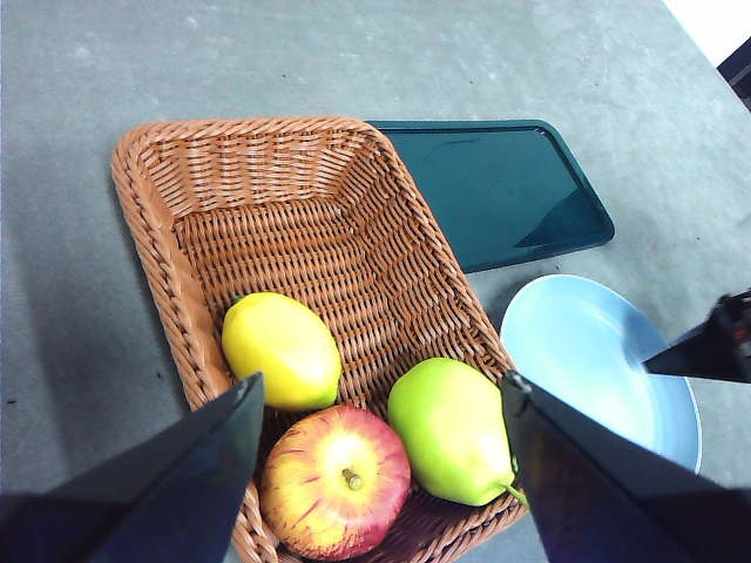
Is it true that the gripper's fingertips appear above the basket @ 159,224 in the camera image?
no

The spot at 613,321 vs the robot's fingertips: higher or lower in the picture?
higher

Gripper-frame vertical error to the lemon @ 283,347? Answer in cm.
6.5 down

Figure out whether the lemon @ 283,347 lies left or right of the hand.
left

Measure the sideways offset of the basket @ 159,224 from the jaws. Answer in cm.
12.6 to the left

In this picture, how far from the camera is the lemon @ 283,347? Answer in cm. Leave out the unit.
29.3

